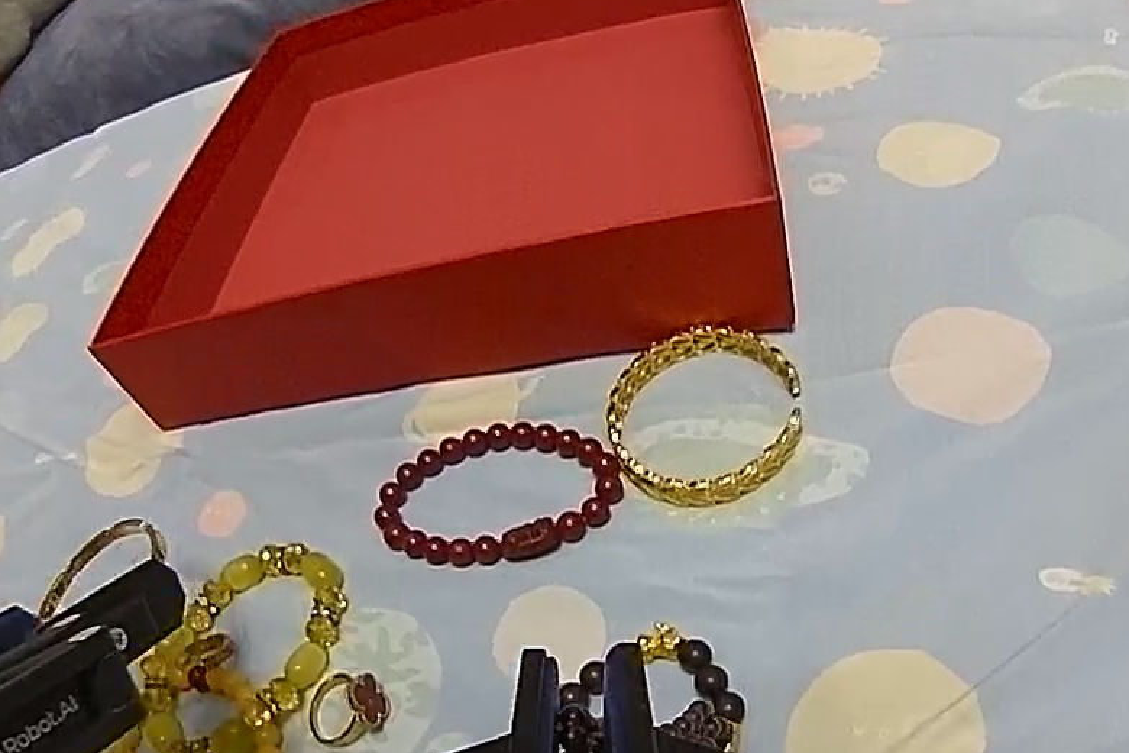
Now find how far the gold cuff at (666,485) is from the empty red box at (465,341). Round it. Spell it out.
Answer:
eight centimetres
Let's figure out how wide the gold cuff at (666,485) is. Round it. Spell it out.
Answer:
six centimetres
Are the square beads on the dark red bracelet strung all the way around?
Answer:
No, its beads are mostly round.
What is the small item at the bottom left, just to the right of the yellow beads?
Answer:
A ring with a reddish flower shape
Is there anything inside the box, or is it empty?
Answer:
The box is open and empty.
